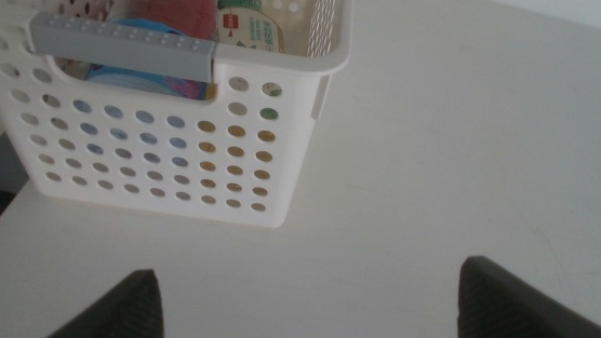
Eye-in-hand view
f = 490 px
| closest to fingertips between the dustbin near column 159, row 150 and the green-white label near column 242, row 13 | the dustbin |
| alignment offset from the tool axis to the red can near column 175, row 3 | left: 8.0 cm / up: 6.2 cm |
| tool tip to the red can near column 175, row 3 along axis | 22.0 cm |
